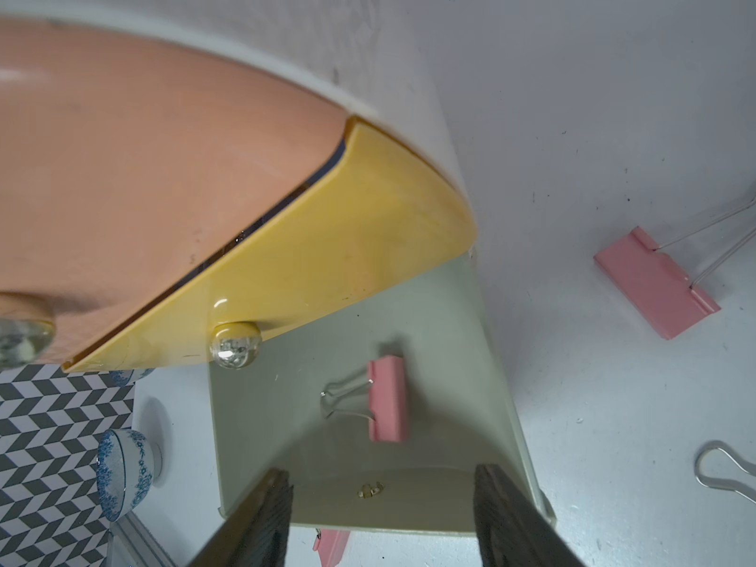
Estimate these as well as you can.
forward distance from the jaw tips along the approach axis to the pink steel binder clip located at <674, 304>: 75 millimeters
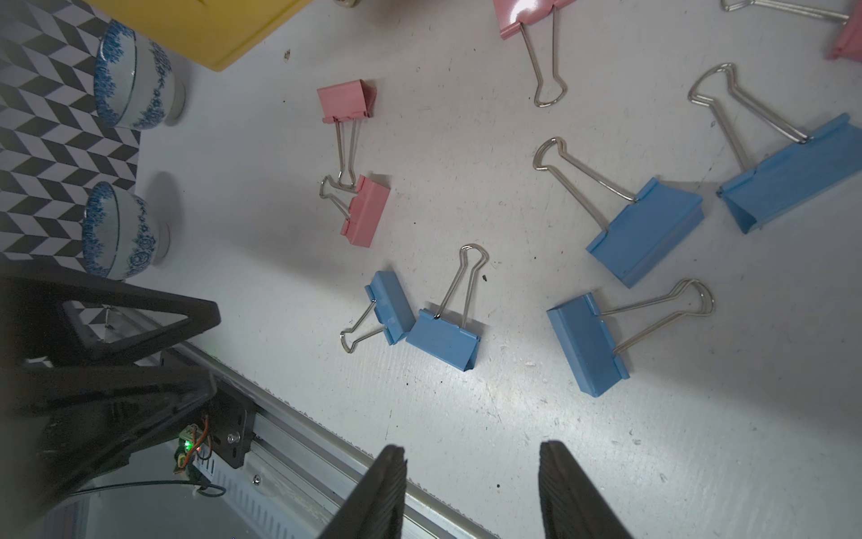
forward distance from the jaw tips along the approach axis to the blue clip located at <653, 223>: 90 millimeters
